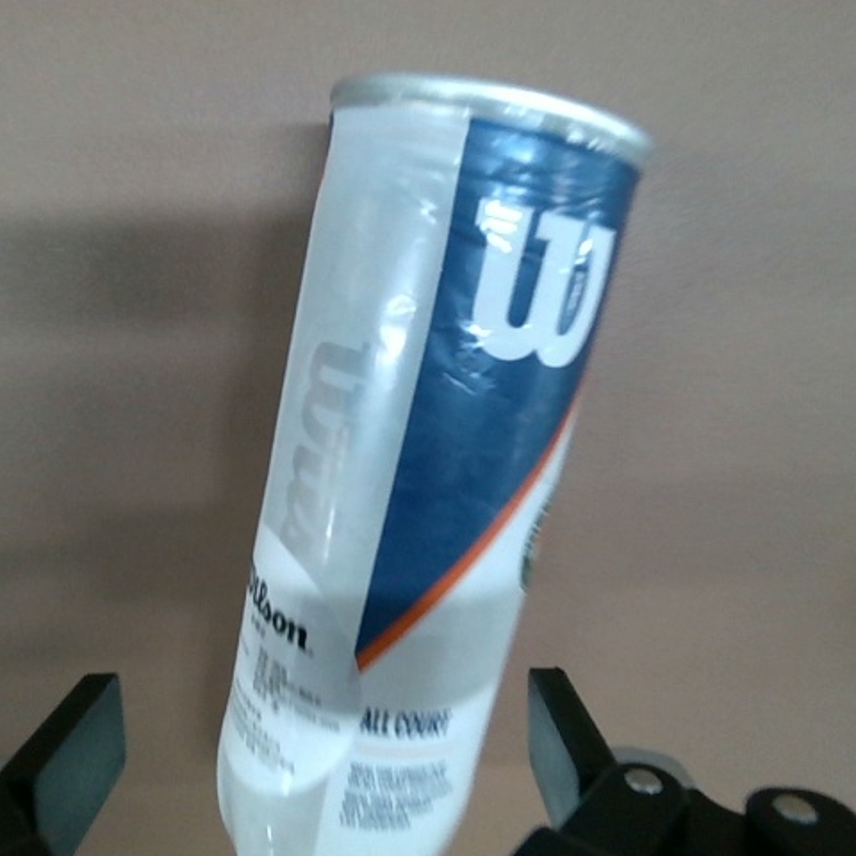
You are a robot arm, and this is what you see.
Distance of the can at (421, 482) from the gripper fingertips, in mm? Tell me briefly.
Estimated at 59mm.
